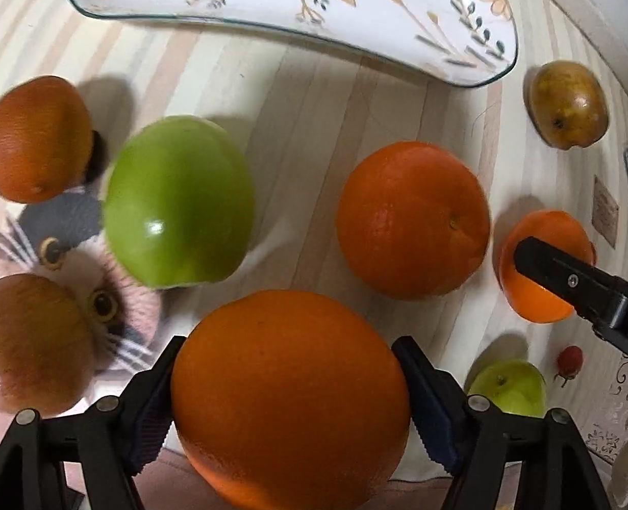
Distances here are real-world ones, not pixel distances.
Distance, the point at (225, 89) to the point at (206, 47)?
2.7 cm.

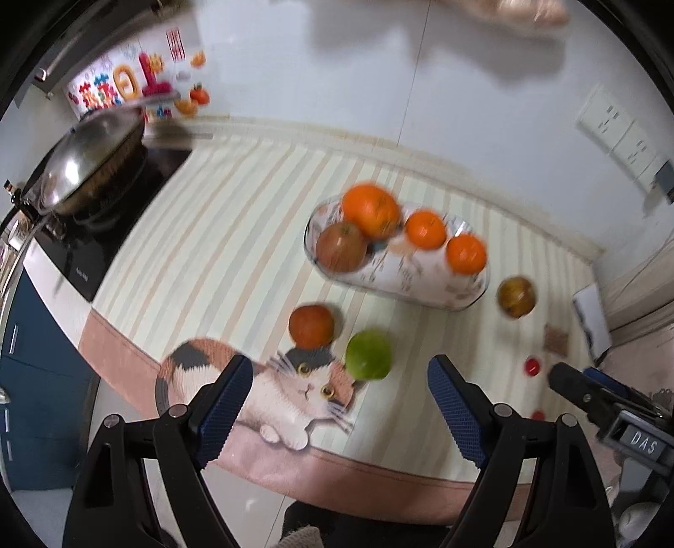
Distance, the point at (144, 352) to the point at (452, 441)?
44.9 cm.

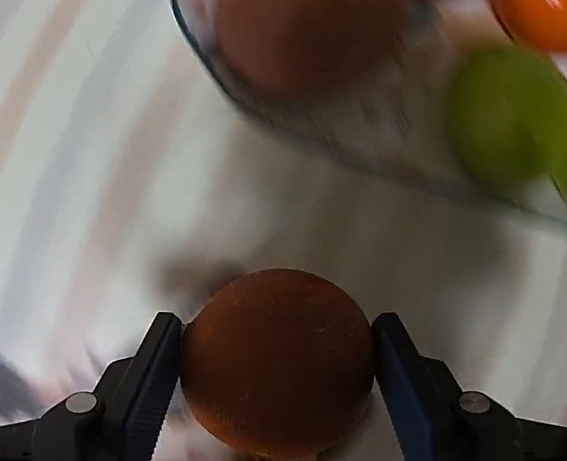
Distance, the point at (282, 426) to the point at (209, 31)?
12.4 cm.

